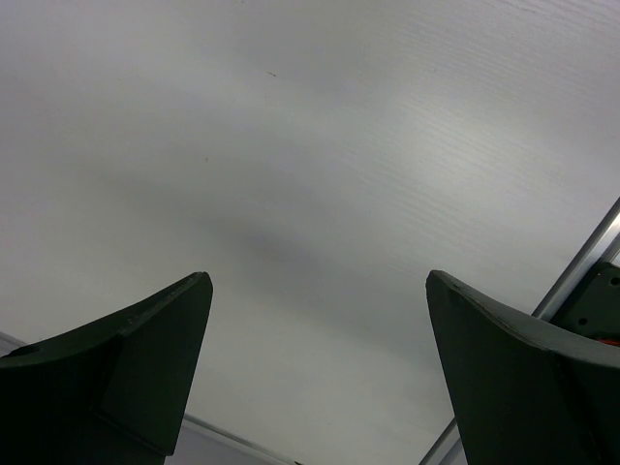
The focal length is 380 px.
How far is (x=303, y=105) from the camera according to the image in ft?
0.934

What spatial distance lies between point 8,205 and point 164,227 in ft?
0.501

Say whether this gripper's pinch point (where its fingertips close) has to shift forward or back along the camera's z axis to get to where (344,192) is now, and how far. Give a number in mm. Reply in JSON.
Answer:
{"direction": "forward", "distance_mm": 153}

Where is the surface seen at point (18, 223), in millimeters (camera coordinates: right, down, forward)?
(-278, -9, 351)

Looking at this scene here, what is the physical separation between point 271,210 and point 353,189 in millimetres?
70

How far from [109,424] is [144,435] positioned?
1.8 cm

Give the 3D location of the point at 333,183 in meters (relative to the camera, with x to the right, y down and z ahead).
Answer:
(0.015, -0.039, 0.301)

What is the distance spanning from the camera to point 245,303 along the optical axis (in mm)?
348

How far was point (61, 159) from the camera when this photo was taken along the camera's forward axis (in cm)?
32.4

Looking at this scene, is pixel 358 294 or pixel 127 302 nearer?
pixel 358 294

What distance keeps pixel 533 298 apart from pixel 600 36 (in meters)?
0.195

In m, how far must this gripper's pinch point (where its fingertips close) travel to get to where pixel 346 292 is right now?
0.186

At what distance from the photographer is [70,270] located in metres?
0.361

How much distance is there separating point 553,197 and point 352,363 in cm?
22.1

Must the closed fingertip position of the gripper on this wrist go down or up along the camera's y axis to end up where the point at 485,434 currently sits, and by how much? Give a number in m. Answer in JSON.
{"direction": "down", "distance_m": 0.033}

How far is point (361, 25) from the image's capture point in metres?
0.262

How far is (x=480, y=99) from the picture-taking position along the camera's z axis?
0.268m

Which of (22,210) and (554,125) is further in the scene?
(22,210)

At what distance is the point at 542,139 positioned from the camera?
271 millimetres

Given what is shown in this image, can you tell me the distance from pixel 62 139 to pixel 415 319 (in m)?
0.340

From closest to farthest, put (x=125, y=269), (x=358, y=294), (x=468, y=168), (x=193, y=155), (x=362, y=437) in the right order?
1. (x=468, y=168)
2. (x=193, y=155)
3. (x=358, y=294)
4. (x=125, y=269)
5. (x=362, y=437)

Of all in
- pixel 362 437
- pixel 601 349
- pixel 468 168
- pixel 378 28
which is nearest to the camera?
pixel 601 349

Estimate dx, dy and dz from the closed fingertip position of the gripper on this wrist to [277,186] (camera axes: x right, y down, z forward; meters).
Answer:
(-0.031, -0.057, 0.159)

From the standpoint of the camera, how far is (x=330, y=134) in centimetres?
28.9

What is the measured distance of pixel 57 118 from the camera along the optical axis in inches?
12.32

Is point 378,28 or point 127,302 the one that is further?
point 127,302

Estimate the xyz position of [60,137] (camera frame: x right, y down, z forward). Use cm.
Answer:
(-21.6, -8.2, 31.8)
